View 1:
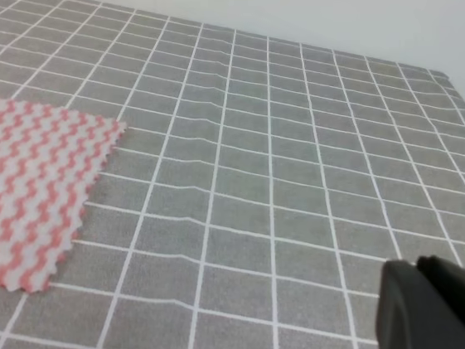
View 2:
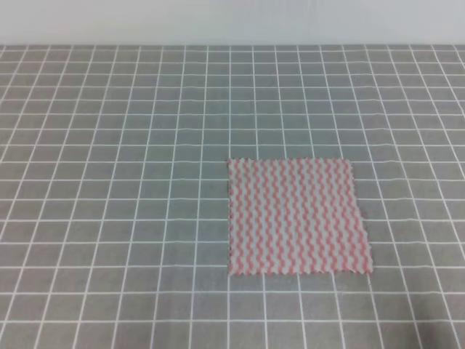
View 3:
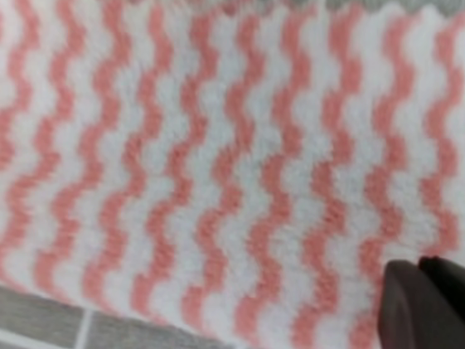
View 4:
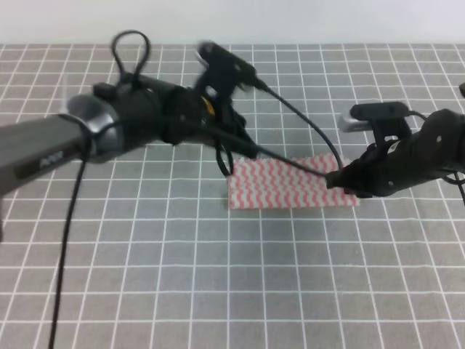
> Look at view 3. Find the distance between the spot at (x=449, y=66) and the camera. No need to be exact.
It's roughly 16 centimeters from the lens.
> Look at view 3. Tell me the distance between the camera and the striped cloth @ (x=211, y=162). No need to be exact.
I'd estimate 16 centimeters.
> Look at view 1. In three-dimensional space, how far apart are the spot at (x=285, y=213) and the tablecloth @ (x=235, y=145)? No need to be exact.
Somewhere around 10 centimeters.
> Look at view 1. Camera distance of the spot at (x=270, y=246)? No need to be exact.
35 centimeters, roughly.
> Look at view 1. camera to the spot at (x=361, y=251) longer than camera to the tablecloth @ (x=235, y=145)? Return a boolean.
false
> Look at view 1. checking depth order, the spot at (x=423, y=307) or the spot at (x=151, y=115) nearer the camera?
The spot at (x=423, y=307).
